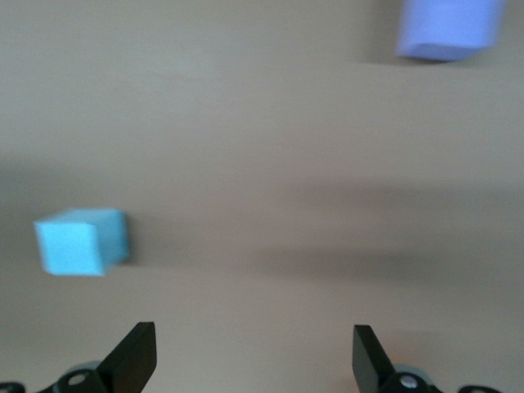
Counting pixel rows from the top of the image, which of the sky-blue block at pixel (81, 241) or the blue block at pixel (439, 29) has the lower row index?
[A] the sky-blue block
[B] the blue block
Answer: [B] the blue block
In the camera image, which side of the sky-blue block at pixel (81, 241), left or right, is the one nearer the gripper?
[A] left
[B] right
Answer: [B] right
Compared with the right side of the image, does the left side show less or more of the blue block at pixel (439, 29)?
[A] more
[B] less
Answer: [B] less
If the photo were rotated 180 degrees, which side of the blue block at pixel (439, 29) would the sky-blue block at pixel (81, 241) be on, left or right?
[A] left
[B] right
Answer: [B] right
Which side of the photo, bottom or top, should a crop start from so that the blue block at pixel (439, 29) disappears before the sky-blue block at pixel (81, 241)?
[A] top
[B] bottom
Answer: [A] top
